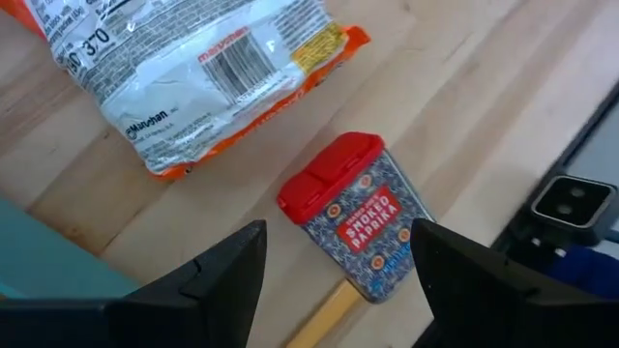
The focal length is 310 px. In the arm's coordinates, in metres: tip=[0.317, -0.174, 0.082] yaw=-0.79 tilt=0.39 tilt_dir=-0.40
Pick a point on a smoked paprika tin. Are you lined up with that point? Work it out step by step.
Smoked paprika tin: at (349, 198)
Spot straight below the gripper: (274, 179)
Gap right in the image ≈ 0.029 m
Gap up in the image ≈ -0.003 m
Image right, in the arm's axes = (cos(yaw), sin(yaw)) = (cos(-0.79), sin(-0.79)) = (0.704, -0.710)
Image up, in the arm's axes = (-sin(yaw), cos(yaw)) = (0.710, 0.704)
Move = gap right × image right + gap up × image up = 0.029 × (0.704, -0.710) + (-0.003) × (0.710, 0.704) = (0.018, -0.023) m
New position = tip + move = (0.317, -0.174) + (0.018, -0.023) = (0.335, -0.197) m
Distance to move = √(0.018² + (-0.023)²) = 0.029 m
Lined up (within 0.02 m)? 0.029 ≥ 0.02, so no
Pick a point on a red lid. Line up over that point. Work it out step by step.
Red lid: at (314, 187)
Spot straight below the gripper: (274, 179)
Gap right in the image ≈ 0.013 m
Gap up in the image ≈ 0.003 m
Image right, in the arm's axes = (cos(yaw), sin(yaw)) = (cos(-0.79), sin(-0.79)) = (0.704, -0.710)
Image up, in the arm's axes = (-sin(yaw), cos(yaw)) = (0.710, 0.704)
Move = gap right × image right + gap up × image up = 0.013 × (0.704, -0.710) + 0.003 × (0.710, 0.704) = (0.011, -0.007) m
New position = tip + move = (0.317, -0.174) + (0.011, -0.007) = (0.328, -0.181) m
Distance to move = √(0.011² + (-0.007)²) = 0.013 m
Lined up before moving (within 0.02 m)? 0.013 < 0.02, so yes
